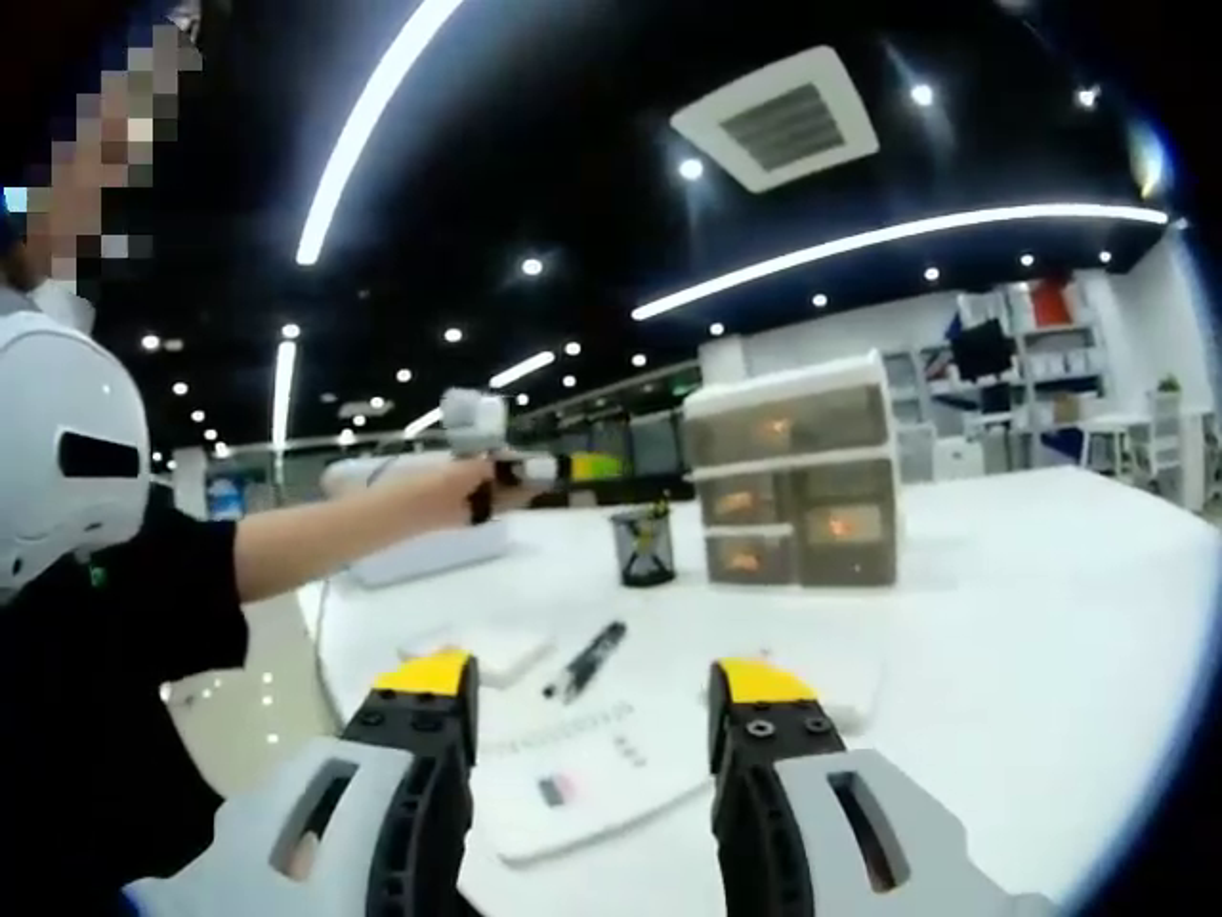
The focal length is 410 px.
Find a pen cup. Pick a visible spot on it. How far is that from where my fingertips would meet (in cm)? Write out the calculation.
Where the fingertips would meet: pixel (632, 637), depth ≈ 12.8 cm
Pen cup: pixel (642, 526), depth ≈ 52.3 cm
Ahead = object depth - fingertip depth = 52.3 - 12.8 = 39.5 cm
Right of the fingertips ≈ 4.5 cm
Down from the fingertips ≈ 1.5 cm
Distance = √(ahead² + right² + down²) = √(39.5² + 4.5² + 1.5²) = 39.8 cm
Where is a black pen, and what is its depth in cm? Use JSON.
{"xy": [583, 667], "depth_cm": 30.5}
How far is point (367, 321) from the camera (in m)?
3.433
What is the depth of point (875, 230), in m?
2.416
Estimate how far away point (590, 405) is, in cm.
570.5
